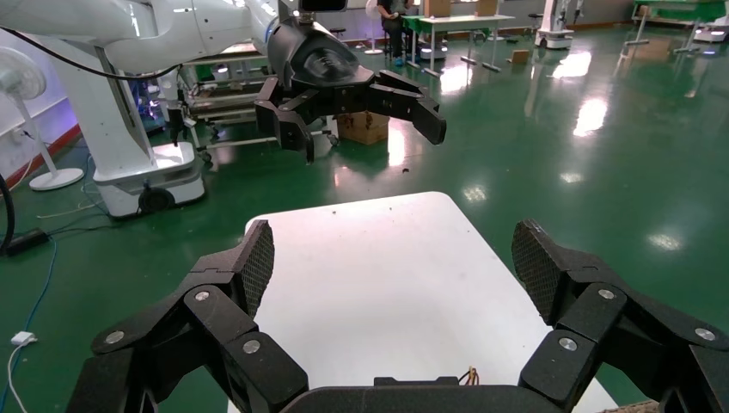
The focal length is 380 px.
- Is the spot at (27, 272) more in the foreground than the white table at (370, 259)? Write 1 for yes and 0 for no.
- 0
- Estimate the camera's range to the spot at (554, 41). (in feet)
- around 19.1 ft
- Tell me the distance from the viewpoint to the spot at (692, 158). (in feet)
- around 8.8 ft
